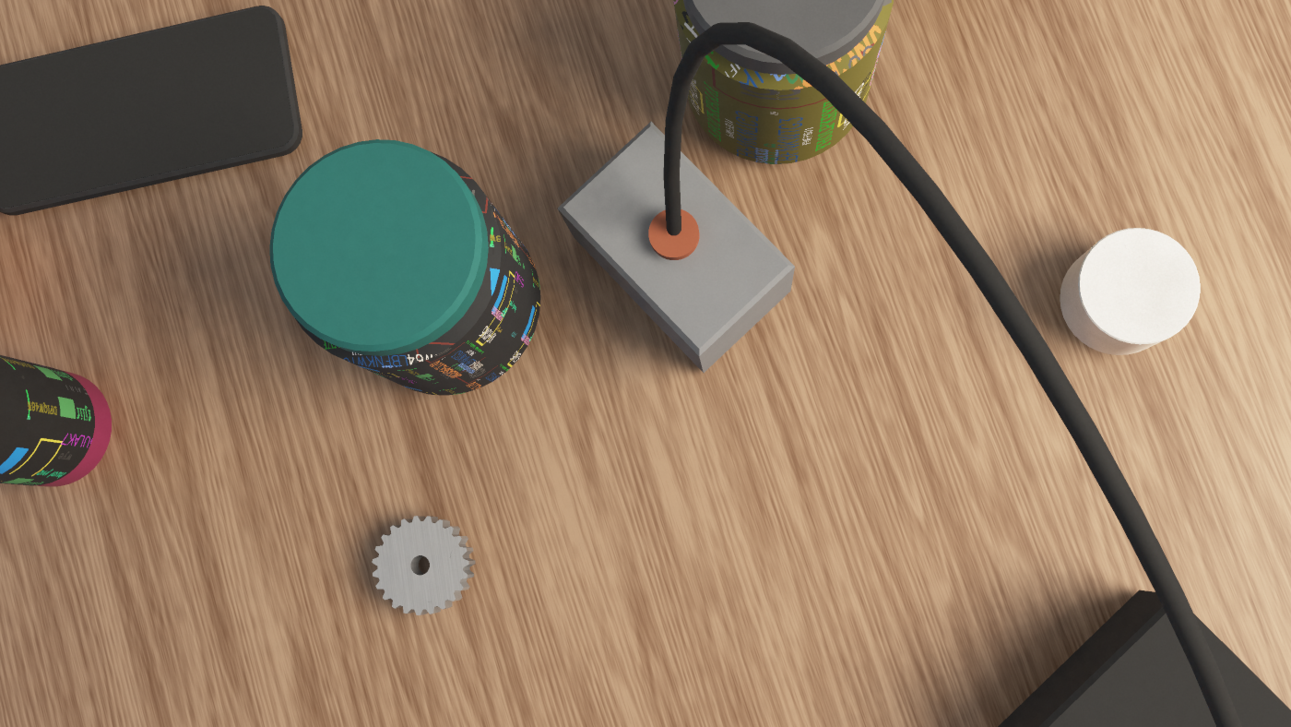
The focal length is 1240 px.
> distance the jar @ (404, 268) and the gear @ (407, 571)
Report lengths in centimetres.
The straight-line distance between the jar @ (404, 268) and the gear @ (407, 571) is 15.3cm.
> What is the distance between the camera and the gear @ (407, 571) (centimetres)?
From the lens, the gear @ (407, 571) is about 53.4cm away.
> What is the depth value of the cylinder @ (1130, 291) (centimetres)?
The distance between the lens and the cylinder @ (1130, 291) is 50.8cm.
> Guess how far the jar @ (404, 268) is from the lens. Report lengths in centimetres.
The camera is separated from the jar @ (404, 268) by 44.6cm.
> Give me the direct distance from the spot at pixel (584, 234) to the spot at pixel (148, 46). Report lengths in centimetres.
The real-world distance between the spot at pixel (584, 234) and the spot at pixel (148, 46) is approximately 24.2cm.
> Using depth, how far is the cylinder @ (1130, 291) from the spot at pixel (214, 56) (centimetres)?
The real-world distance between the cylinder @ (1130, 291) and the spot at pixel (214, 56) is approximately 42.2cm.
